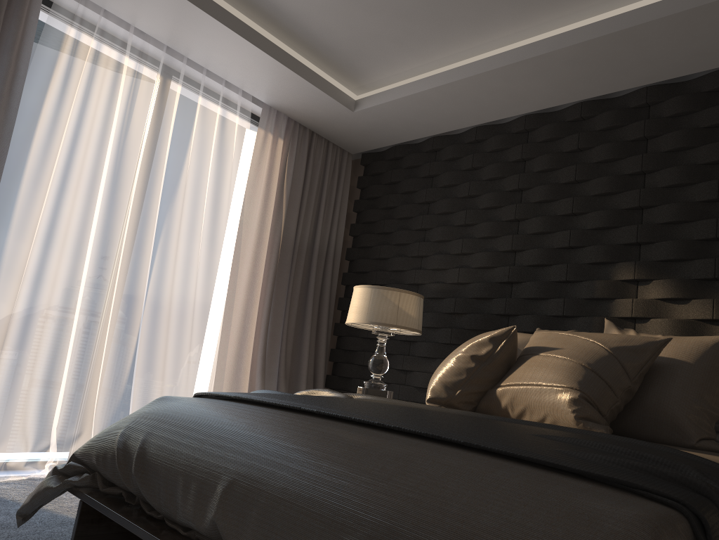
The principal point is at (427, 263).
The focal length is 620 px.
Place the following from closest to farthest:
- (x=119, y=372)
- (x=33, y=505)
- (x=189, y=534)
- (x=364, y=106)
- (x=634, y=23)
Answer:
(x=189, y=534)
(x=33, y=505)
(x=634, y=23)
(x=119, y=372)
(x=364, y=106)

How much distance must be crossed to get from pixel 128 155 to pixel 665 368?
9.95 ft

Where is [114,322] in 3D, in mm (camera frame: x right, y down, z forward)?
(-1796, 335, 3540)

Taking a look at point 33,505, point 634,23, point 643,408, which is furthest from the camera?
point 634,23

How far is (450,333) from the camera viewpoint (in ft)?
13.0

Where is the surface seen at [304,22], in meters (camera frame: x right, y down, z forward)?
(-0.72, -1.41, 3.61)

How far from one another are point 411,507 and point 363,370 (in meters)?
3.41

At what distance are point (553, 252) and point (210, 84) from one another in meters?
2.44

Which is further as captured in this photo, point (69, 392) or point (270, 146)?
point (270, 146)

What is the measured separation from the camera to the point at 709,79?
126 inches

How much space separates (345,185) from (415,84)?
1389 millimetres

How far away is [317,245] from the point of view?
4.71m

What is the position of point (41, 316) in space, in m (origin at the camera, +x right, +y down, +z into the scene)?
(-1.97, 0.27, 3.15)

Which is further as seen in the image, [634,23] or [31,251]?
[31,251]

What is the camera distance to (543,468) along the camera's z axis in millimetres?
1242

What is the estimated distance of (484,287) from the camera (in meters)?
3.87

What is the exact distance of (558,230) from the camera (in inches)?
143

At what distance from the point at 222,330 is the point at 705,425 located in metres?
3.01

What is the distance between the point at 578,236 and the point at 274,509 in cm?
258

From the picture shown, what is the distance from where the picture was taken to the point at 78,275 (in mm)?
3280

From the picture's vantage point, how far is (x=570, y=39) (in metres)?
3.16

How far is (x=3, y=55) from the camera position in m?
2.98

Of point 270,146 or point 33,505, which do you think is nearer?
point 33,505
